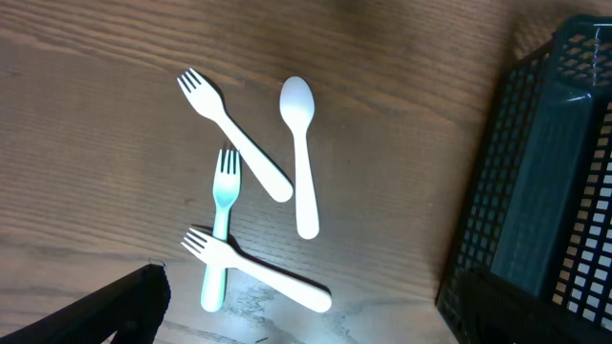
Which gripper side, left or right, should face away from the fork at 208,248 for a sideways push, as the camera sees it?
Answer: Right
Is the gripper's horizontal pixel coordinate larger or smaller than the fork at 208,248's, when x is measured from the right edge of the camera image?
Answer: Smaller
